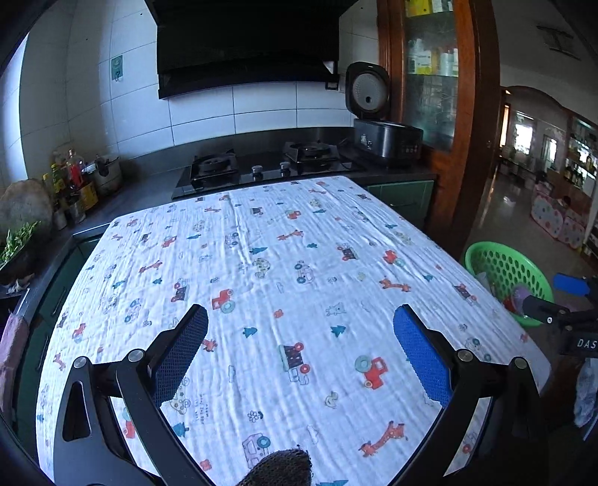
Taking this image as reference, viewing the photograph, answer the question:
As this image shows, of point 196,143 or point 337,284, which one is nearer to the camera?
point 337,284

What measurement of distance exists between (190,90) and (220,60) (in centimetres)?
19.5

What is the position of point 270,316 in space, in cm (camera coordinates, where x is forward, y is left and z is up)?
(29.1, 4.0, -9.9)

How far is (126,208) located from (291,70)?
3.149 feet

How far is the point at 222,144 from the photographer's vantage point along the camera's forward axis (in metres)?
1.04

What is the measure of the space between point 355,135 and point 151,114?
3.314 ft

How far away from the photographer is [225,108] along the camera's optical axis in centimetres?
96.1

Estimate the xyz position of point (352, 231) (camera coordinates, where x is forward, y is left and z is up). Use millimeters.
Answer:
(456, -103, 19)

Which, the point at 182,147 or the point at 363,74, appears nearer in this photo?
the point at 363,74

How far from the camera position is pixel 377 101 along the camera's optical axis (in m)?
0.97

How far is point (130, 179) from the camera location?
947 mm

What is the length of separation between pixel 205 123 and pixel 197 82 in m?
0.22

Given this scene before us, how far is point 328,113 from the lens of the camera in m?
1.13

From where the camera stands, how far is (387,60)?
0.96 meters

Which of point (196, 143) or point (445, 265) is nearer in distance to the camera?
point (445, 265)

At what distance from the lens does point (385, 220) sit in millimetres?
497

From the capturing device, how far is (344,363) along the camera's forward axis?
23.1cm

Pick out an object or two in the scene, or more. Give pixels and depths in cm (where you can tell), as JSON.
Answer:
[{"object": "open rice cooker", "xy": [385, 142], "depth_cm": 83.6}, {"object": "patterned tablecloth", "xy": [280, 261], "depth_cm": 38.4}, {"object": "gas hob", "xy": [261, 164]}, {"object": "basket", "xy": [501, 261]}]
